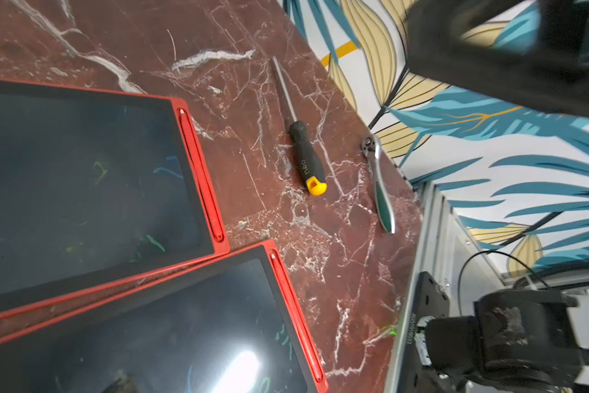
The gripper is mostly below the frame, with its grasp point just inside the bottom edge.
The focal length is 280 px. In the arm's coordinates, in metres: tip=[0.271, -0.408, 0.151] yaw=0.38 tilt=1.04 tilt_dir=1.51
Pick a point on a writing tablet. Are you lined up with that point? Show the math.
Writing tablet: at (158, 345)
Spot straight below the gripper: (163, 374)
Offset right in the picture ≈ -0.006 m
Offset up in the picture ≈ 0.017 m
Picture right, in the arm's axes = (cos(yaw), sin(yaw)) = (cos(0.38), sin(0.38)) = (0.929, 0.371)
Picture up, in the arm's axes = (-sin(yaw), cos(yaw)) = (-0.371, 0.929)
Move = offset right × picture right + offset up × picture up = -0.006 × (0.929, 0.371) + 0.017 × (-0.371, 0.929) = (-0.012, 0.014) m
New position = tip + move = (0.271, -0.408) + (-0.012, 0.014) = (0.259, -0.394) m
Length of the move = √((-0.012)² + 0.014²) = 0.018 m
Lined up (within 0.02 m)? 0.018 < 0.02, so yes
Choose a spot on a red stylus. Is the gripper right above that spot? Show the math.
Red stylus: at (295, 317)
Spot straight below the gripper: (163, 374)
Offset right in the picture ≈ 0.116 m
Offset up in the picture ≈ 0.043 m
Picture right, in the arm's axes = (cos(yaw), sin(yaw)) = (cos(0.38), sin(0.38)) = (0.929, 0.371)
Picture up, in the arm's axes = (-sin(yaw), cos(yaw)) = (-0.371, 0.929)
Move = offset right × picture right + offset up × picture up = 0.116 × (0.929, 0.371) + 0.043 × (-0.371, 0.929) = (0.092, 0.083) m
New position = tip + move = (0.271, -0.408) + (0.092, 0.083) = (0.363, -0.325) m
Length of the move = √(0.092² + 0.083²) = 0.124 m
Lined up (within 0.02 m)? 0.124 ≥ 0.02, so no
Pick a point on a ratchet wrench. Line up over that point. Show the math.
Ratchet wrench: at (381, 187)
Spot straight below the gripper: (163, 374)
Offset right in the picture ≈ 0.269 m
Offset up in the picture ≈ 0.223 m
Picture right, in the arm's axes = (cos(yaw), sin(yaw)) = (cos(0.38), sin(0.38)) = (0.929, 0.371)
Picture up, in the arm's axes = (-sin(yaw), cos(yaw)) = (-0.371, 0.929)
Move = offset right × picture right + offset up × picture up = 0.269 × (0.929, 0.371) + 0.223 × (-0.371, 0.929) = (0.167, 0.307) m
New position = tip + move = (0.271, -0.408) + (0.167, 0.307) = (0.438, -0.101) m
Length of the move = √(0.167² + 0.307²) = 0.349 m
Lined up before moving (within 0.02 m)? 0.349 ≥ 0.02, so no
